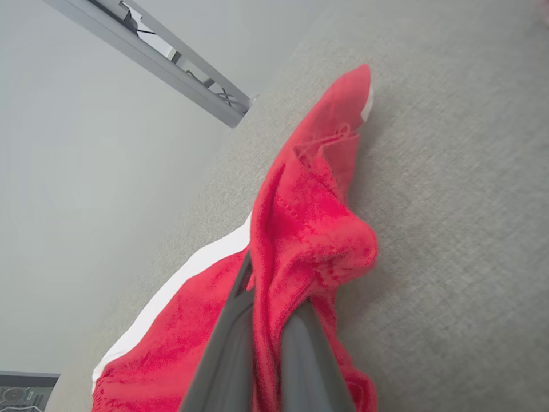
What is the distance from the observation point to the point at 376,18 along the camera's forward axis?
0.20 meters

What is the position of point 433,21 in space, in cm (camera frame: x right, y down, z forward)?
(8.5, -9.9, 15.8)

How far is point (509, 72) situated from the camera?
116 millimetres

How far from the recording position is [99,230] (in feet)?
2.05

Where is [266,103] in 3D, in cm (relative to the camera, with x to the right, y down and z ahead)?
(-0.8, -9.7, 27.7)

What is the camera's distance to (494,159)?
10.7cm

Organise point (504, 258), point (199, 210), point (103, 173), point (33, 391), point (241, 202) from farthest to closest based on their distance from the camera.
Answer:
point (33, 391) → point (103, 173) → point (199, 210) → point (241, 202) → point (504, 258)

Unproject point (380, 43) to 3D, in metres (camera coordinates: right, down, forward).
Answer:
(0.066, -0.102, 0.186)

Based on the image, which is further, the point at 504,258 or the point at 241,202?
the point at 241,202

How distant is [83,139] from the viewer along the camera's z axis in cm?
51.9

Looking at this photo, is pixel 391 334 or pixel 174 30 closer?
pixel 391 334

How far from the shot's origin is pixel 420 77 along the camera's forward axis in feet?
0.49

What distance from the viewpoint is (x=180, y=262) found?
263mm

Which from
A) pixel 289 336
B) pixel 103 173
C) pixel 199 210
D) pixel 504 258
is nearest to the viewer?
pixel 289 336

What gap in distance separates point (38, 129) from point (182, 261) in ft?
1.45

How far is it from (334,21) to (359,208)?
187 mm

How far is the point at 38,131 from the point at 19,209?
0.18 metres

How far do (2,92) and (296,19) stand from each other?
512 millimetres

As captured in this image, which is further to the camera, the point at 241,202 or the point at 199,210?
the point at 199,210

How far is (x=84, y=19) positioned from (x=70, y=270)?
539mm

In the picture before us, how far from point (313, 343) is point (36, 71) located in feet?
1.97

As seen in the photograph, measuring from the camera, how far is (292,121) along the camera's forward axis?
22.7cm

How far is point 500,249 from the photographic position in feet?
0.31
